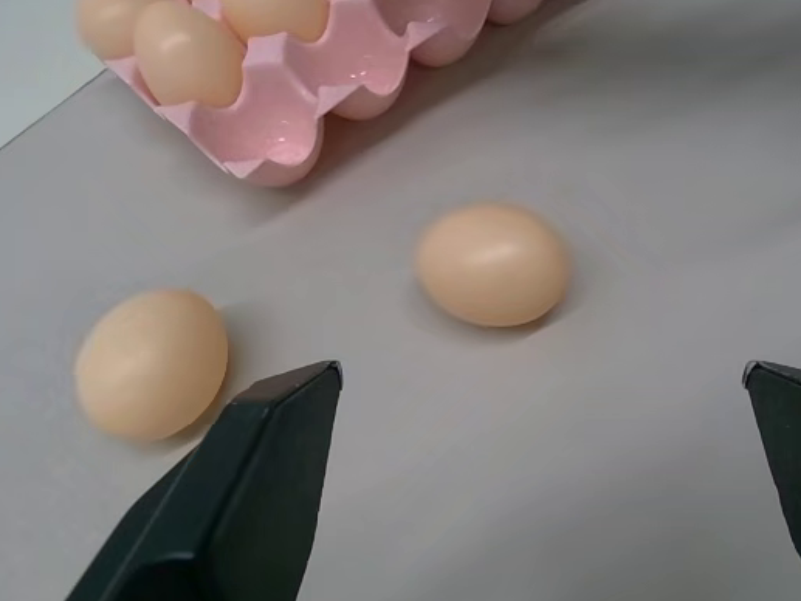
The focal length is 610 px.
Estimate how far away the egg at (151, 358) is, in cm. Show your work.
True span ≈ 4.5 cm
Edges: (151, 293), (151, 440)
Span in the image = 440 - 293 = 147 px
Distance from the camera = focal length · true span / span in the image = 610 · 4.5 / 147 = 18.7 cm
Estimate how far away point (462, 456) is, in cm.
18.2
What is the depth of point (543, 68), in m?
0.275
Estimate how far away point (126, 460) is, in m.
0.190
